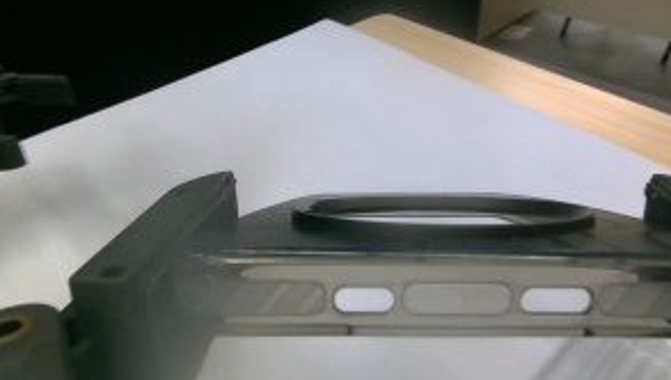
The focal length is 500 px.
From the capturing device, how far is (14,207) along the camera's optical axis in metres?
0.48

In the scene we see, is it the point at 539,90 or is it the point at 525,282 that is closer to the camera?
the point at 525,282

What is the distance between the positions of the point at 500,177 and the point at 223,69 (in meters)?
0.39

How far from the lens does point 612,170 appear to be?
377mm

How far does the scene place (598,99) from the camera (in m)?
0.49

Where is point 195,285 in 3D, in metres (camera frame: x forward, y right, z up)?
(0.072, -0.019, -0.013)

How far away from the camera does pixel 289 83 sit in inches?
22.89

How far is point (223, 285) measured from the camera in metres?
0.07

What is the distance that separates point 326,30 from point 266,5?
0.57m

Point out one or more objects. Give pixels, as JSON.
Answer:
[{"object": "case", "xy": [447, 289]}]

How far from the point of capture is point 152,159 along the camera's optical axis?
1.658ft

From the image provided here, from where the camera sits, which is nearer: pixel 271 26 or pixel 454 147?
pixel 454 147

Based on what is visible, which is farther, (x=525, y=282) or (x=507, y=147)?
(x=507, y=147)

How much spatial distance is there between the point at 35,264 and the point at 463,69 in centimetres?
46.6

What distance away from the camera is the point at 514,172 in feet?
1.30

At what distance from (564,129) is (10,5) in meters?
0.85

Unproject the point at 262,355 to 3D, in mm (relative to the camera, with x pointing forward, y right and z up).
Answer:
(317, -43, -101)

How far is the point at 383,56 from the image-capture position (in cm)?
59.1
